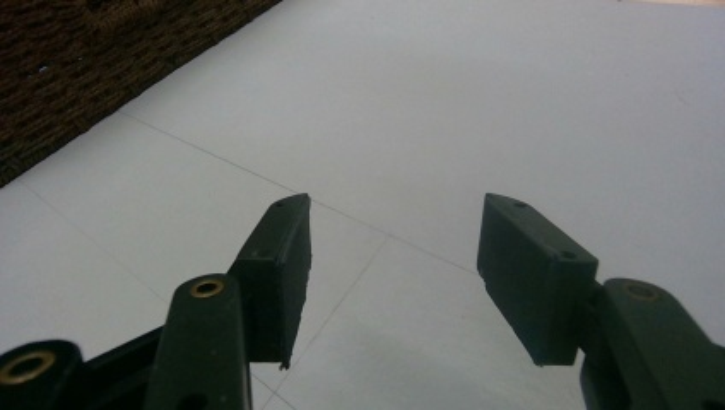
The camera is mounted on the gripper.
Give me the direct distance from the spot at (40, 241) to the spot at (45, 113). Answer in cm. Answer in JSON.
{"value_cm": 11.5}
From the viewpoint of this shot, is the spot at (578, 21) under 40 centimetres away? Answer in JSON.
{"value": true}
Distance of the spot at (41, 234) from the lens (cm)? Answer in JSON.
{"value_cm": 24.3}
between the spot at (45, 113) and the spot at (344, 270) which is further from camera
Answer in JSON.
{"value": "spot at (45, 113)"}
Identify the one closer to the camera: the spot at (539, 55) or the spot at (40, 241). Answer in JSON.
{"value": "spot at (40, 241)"}
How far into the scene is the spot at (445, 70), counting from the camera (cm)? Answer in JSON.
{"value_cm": 28.7}
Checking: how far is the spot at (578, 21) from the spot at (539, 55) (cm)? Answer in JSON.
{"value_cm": 6.2}
